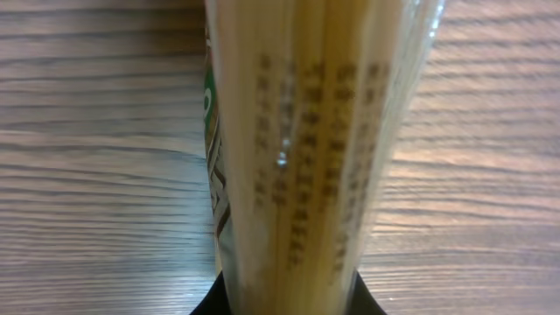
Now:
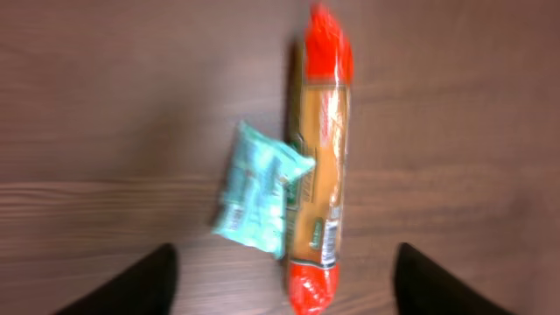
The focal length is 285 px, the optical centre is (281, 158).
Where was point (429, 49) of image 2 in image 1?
out of view
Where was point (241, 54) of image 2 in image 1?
out of view
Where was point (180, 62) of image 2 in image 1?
out of view
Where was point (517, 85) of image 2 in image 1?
out of view
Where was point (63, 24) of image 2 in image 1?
out of view
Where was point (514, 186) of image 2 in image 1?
out of view
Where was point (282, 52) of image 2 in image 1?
out of view
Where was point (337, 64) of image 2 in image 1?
out of view
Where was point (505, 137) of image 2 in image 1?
out of view
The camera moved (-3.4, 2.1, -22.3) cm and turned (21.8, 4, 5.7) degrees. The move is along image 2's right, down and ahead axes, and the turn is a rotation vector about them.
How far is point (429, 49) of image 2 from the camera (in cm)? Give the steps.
Match in image 1: out of view, so can't triangulate
Depth ≈ 37.1 cm
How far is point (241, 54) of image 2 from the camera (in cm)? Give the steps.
Match in image 1: out of view, so can't triangulate
Depth ≈ 32.0 cm
